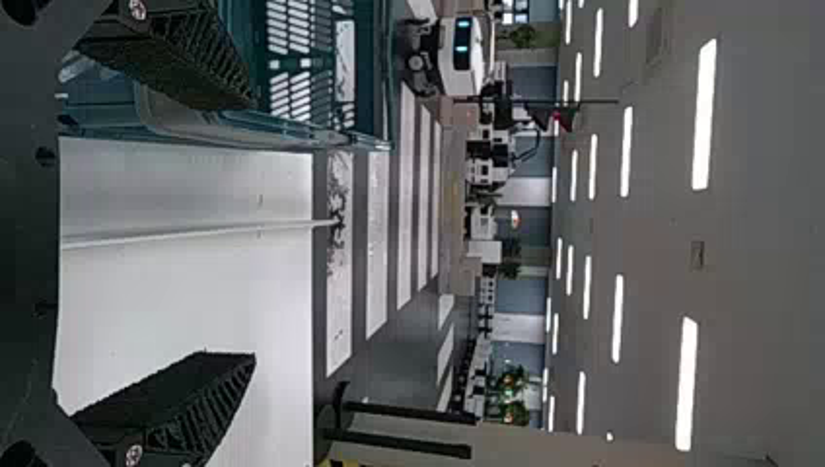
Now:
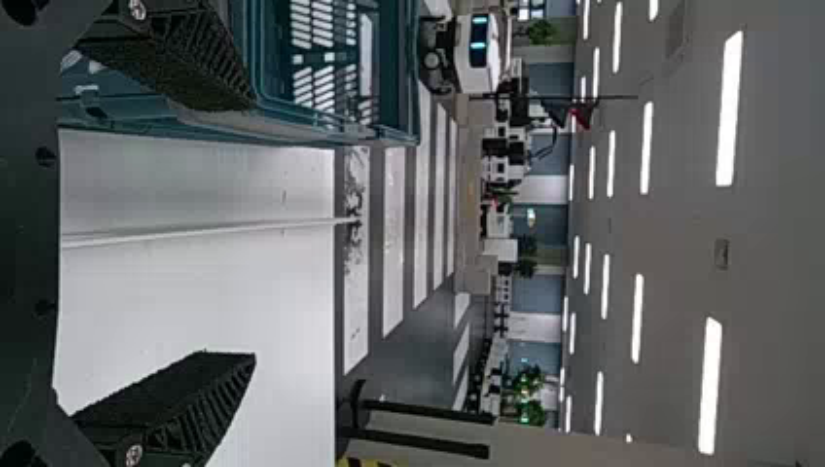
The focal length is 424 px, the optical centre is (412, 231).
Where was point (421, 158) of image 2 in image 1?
[405, 159]
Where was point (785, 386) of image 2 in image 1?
[756, 383]
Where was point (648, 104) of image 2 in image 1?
[628, 108]
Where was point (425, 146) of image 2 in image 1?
[409, 147]
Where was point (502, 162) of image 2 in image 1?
[486, 164]
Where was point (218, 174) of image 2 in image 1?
[194, 178]
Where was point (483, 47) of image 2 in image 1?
[467, 50]
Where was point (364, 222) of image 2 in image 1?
[348, 224]
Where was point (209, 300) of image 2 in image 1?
[184, 303]
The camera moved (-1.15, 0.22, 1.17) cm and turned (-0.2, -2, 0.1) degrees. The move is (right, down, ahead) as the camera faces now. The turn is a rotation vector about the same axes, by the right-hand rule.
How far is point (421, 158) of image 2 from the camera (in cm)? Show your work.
In image 1: (405, 159)
Lens distortion: small
Without the rotation = (405, 159) rotated by (0.2, 2, -0.1) degrees = (420, 157)
Disparity in x = 420 - 421 = -1 px, too small to triangulate
Depth by eye ~ 424.6 cm
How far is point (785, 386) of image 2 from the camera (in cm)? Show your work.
In image 1: (756, 383)
Lens distortion: small
Without the rotation = (756, 383) rotated by (0.2, 2, -0.1) degrees = (781, 385)
Disparity in x = 781 - 785 = -4 px, too small to triangulate
Depth by eye ~ 267.1 cm
